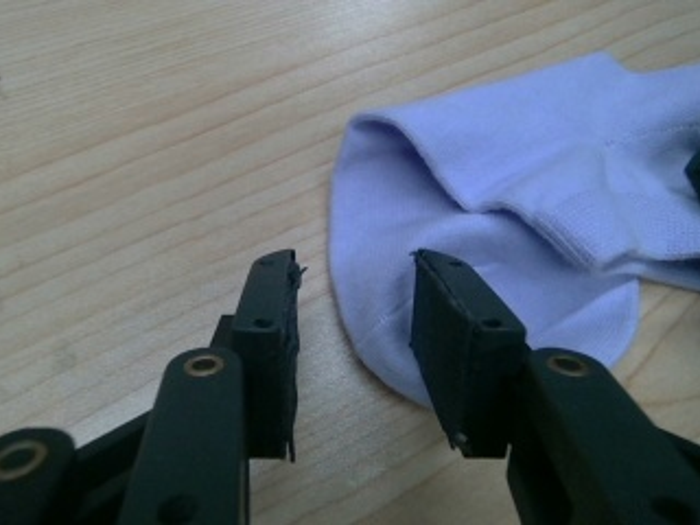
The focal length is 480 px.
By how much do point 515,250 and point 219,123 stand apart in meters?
0.094

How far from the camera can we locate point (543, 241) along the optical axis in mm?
104

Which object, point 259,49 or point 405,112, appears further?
point 259,49

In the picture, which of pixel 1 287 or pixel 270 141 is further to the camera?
pixel 270 141

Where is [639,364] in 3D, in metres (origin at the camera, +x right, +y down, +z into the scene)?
(0.070, 0.025, 0.122)

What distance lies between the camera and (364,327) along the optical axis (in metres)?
0.097

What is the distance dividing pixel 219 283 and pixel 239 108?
0.060 m

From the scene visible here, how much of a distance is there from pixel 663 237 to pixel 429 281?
0.073 meters

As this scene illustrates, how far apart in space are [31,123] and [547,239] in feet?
0.489

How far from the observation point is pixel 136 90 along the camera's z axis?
147 millimetres

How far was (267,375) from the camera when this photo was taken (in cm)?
7.1

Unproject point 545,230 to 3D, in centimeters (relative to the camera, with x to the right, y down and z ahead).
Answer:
(4.1, -0.7, 10.5)

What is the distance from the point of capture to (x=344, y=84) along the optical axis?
15.5cm

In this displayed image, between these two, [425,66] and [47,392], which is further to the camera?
[425,66]

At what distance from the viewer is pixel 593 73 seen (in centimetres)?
15.3

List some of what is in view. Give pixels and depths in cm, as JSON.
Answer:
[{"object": "sock", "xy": [499, 252], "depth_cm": 10.5}]

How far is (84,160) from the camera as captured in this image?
0.134m

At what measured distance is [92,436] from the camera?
103mm
